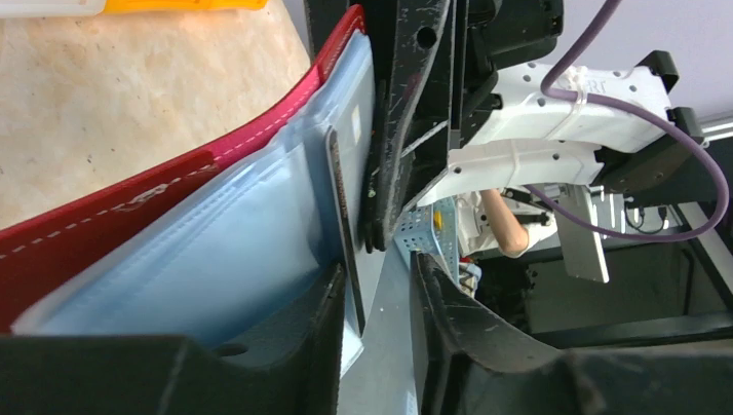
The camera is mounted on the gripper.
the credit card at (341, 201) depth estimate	12.7 centimeters
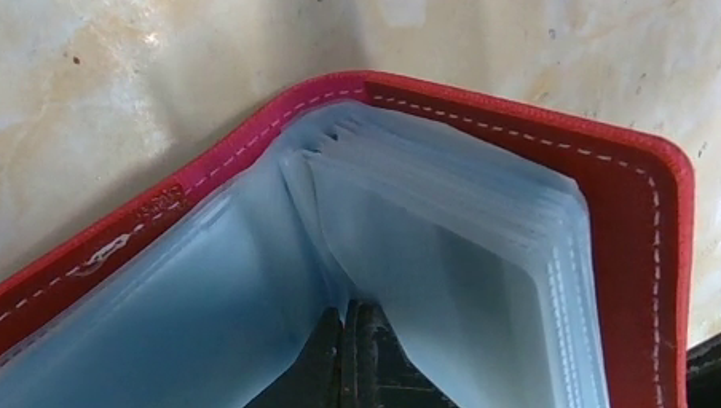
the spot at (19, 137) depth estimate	10.0 centimeters
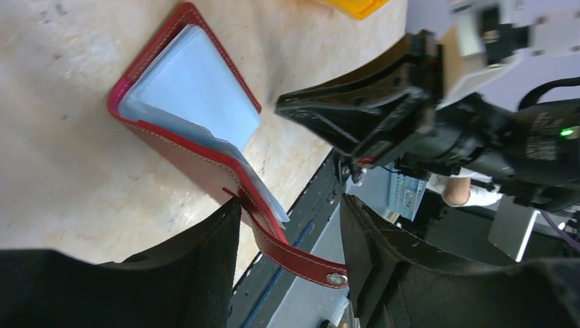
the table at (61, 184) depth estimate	14.0 centimeters
